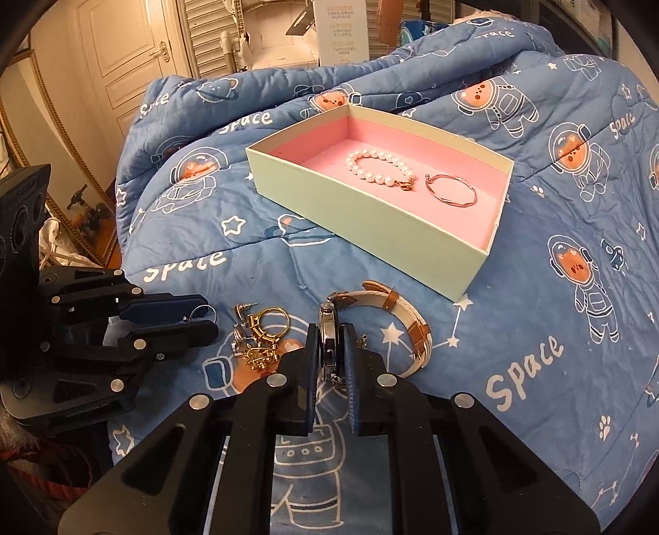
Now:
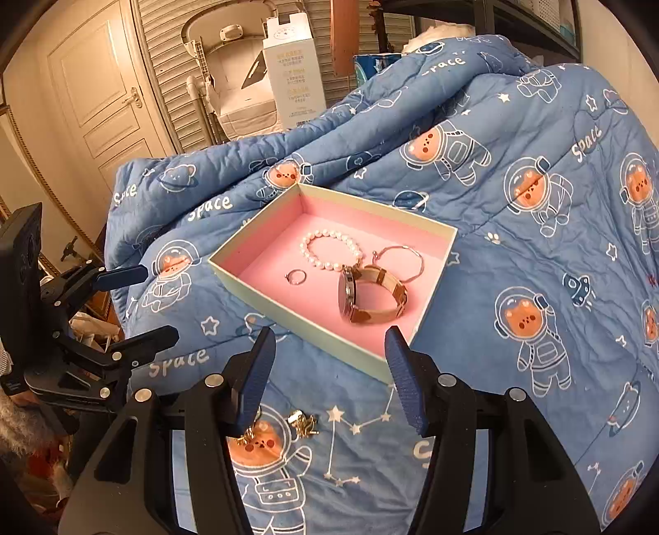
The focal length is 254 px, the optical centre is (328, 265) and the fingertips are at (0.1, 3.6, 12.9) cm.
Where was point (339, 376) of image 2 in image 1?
[396, 288]
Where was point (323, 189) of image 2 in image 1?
[376, 111]
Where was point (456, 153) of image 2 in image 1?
[507, 104]
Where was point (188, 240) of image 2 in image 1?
[218, 148]
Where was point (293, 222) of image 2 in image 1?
[336, 144]
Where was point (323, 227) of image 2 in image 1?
[371, 149]
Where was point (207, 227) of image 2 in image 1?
[241, 138]
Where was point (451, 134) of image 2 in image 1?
[502, 87]
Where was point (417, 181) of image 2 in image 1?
[466, 126]
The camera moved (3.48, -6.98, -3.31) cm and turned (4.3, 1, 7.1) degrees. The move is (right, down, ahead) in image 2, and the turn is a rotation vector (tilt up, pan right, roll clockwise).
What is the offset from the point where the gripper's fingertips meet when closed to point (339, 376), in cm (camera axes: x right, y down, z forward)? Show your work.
Match in image 1: (396, 288)
Lens distortion: too large to triangulate
Depth by eye ≈ 19.4 cm
Right of the camera ≈ 0.8 cm
Down from the camera ≈ 9.1 cm
Offset = (right, down, depth) - fingertips = (0.8, 9.1, 19.4) - (0.1, 3.6, 12.9) = (0.7, 5.5, 6.5) cm
If I closed now, would that point be between the fingertips? no
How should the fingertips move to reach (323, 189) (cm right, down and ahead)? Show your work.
Match in image 1: (376, 111)
Lens distortion: too large to triangulate
Depth by eye ≈ 28.9 cm
Right of the camera ≈ -0.6 cm
Down from the camera ≈ -8.9 cm
Offset = (right, down, depth) - fingertips = (-0.6, -8.9, 28.9) - (0.1, 3.6, 12.9) = (-0.7, -12.5, 16.0) cm
If I closed now, would that point be between the fingertips? no
